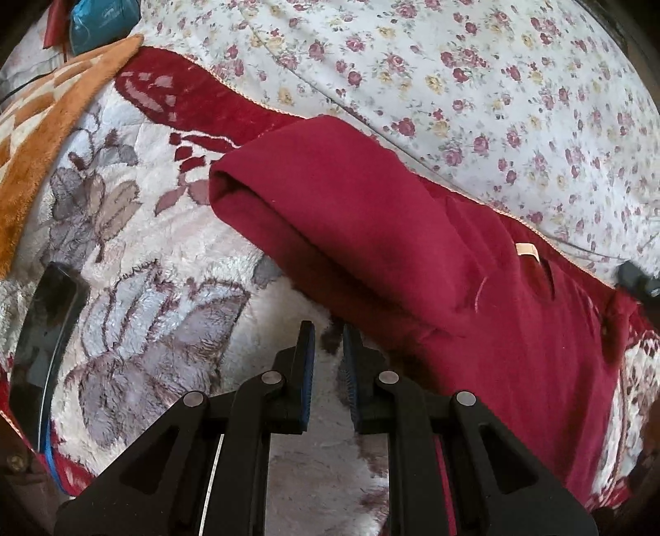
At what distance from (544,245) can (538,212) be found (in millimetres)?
57

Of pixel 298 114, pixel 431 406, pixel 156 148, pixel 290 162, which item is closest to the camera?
pixel 431 406

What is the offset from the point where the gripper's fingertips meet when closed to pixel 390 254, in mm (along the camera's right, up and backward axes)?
(34, 43, -2)

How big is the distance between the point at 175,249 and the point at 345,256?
0.406ft

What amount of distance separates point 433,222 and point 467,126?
0.722 ft

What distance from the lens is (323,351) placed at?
0.138 meters

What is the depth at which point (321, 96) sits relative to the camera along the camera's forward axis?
11.07 inches

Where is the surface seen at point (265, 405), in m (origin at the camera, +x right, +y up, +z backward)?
(-0.018, -0.040, -0.067)

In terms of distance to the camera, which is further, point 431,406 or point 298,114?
point 298,114

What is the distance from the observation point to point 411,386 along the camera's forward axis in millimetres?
72

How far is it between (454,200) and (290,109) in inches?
9.66

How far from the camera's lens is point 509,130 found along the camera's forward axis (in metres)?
0.248

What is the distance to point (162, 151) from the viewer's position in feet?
0.713

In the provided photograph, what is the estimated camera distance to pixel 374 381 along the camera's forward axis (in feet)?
0.252

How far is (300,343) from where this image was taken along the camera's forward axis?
0.097m

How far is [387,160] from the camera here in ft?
0.547

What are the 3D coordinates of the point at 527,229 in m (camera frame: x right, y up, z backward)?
(0.315, 0.063, -0.303)

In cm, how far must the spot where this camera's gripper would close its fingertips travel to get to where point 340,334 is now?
1.8

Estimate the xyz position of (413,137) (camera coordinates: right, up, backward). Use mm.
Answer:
(115, 176, -290)

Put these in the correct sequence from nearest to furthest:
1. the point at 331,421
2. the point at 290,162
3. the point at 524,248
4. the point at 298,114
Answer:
the point at 331,421, the point at 290,162, the point at 524,248, the point at 298,114

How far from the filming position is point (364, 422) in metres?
0.064

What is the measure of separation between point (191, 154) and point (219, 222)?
128 millimetres

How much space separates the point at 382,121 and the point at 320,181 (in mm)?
220

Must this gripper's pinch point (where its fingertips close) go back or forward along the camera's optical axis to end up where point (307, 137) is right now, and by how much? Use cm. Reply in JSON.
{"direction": "forward", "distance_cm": 2.3}

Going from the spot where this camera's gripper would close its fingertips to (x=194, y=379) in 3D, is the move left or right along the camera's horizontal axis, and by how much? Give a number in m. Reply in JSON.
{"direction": "left", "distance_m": 0.069}

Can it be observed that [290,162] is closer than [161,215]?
Yes

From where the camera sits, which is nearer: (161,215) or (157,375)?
(157,375)
